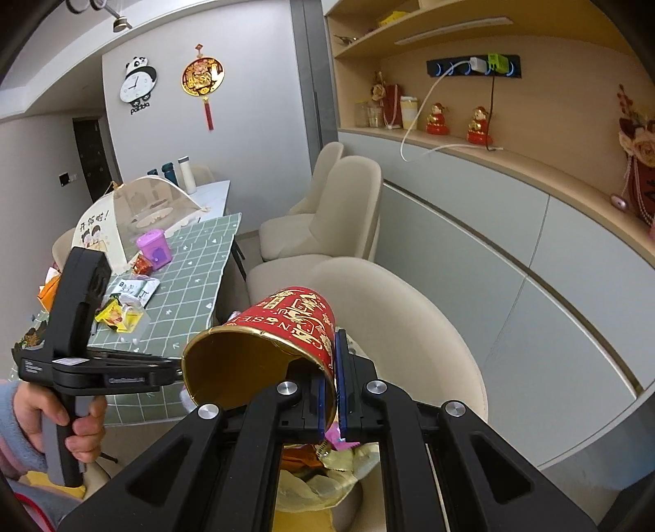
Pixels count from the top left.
Operator: If you measured from the camera, would the purple container at <154, 248> or the bag at <328, 487> be closer?
Robot: the bag
Operator: Determine whether the green checked table at <197, 262> is positioned at a distance of less than 95 centimeters from the camera. True or false?
Robot: true
Operator: Can you tell me whether point <179, 316> or point <502, 103> is closer to the camera?
Robot: point <179, 316>
Operator: How do point <450, 205> and point <348, 80> compare, which is closer to the camera?
Robot: point <450, 205>
Operator: Depth of point <450, 311> from the viewer? Measure in centimeters.
Robot: about 77.4 centimeters
Operator: Check if point <411, 380> is closer to camera than point <514, 432>. True or false?
Robot: true
Operator: Distance between the purple container at <154, 248> and the bag at <328, 487> please
Measure in centimeters.
Robot: about 66.0 centimeters
Operator: need distance point <514, 432> to the green checked table at <197, 262>
Measure in centimeters.
Robot: about 103.9 centimeters
